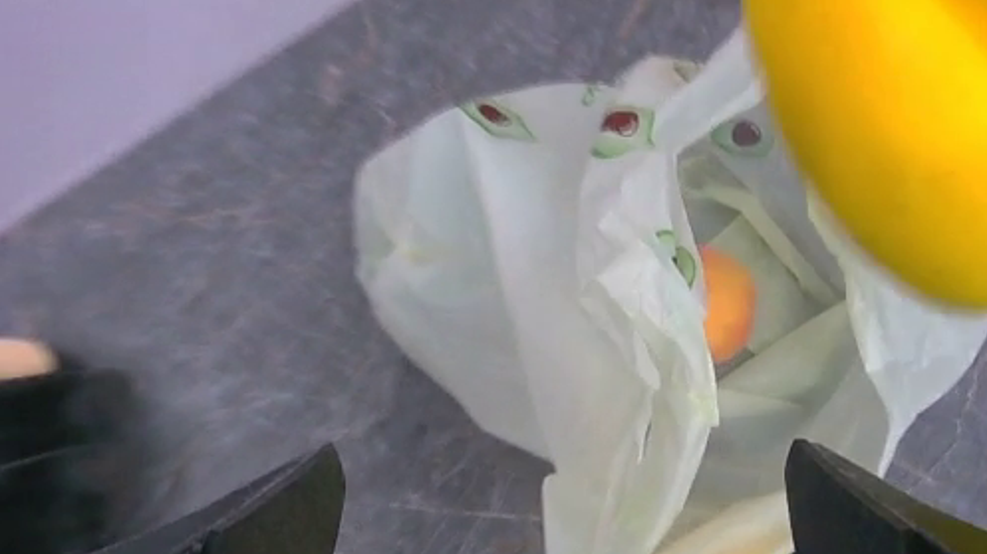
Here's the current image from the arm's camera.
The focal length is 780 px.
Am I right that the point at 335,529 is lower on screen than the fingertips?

Yes.

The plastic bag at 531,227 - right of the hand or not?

No.

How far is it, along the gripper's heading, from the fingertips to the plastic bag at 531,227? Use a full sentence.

For the fingertips to be even with the plastic bag at 531,227, the arm must advance 23.4 cm.

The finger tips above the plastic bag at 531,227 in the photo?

No.

